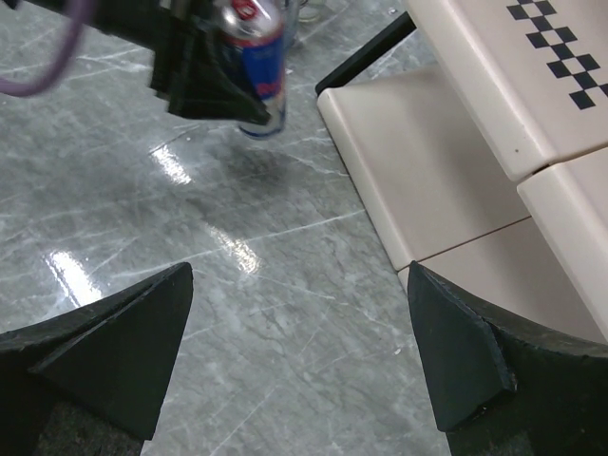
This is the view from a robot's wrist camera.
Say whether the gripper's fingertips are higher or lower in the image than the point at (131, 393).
In the image, the gripper's fingertips appear higher than the point at (131, 393).
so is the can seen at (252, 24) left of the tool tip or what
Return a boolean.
true
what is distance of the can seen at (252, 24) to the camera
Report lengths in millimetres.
About 264 millimeters from the camera.
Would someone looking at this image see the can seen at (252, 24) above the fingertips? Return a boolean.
True.
